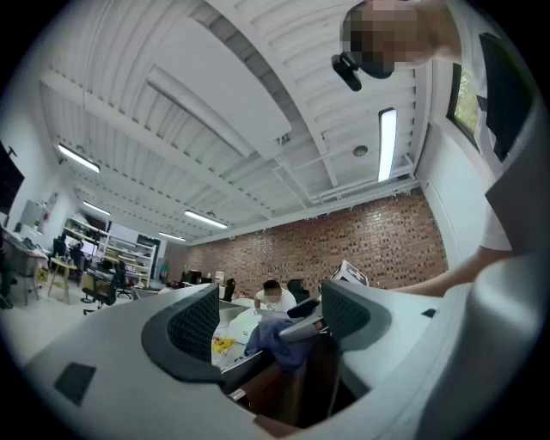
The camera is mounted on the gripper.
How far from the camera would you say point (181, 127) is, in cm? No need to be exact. approximately 131 cm
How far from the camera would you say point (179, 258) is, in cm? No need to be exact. approximately 466 cm
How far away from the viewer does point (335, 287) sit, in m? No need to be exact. approximately 0.07 m
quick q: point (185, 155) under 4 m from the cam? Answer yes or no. yes
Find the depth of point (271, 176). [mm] approximately 2406 mm
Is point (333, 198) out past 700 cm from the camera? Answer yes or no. no
